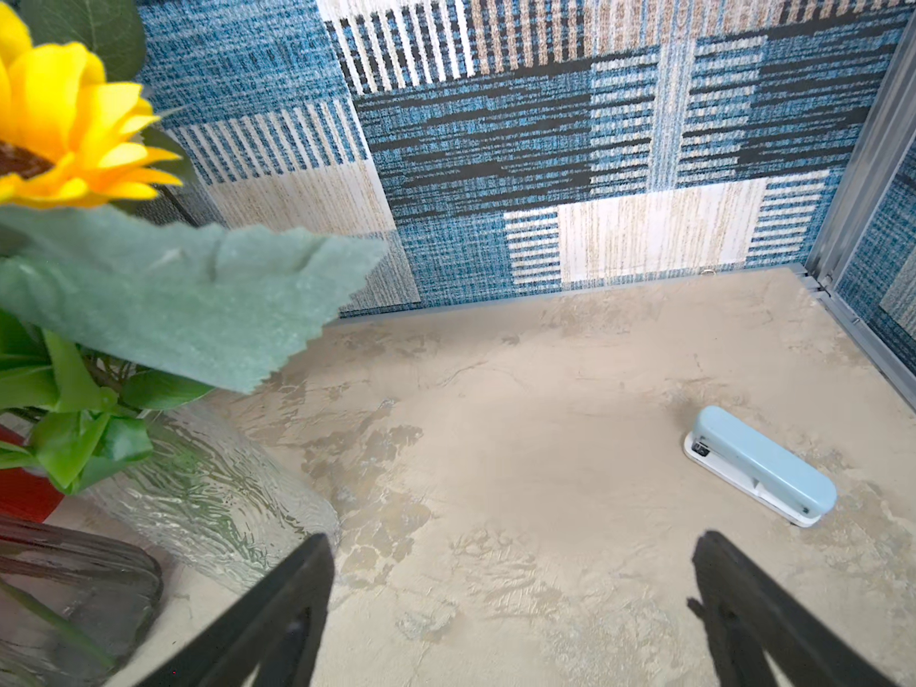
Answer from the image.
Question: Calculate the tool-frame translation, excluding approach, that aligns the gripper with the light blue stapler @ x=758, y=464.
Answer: 0.187 m right, 0.125 m down

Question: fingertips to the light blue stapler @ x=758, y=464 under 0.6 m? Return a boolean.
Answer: true

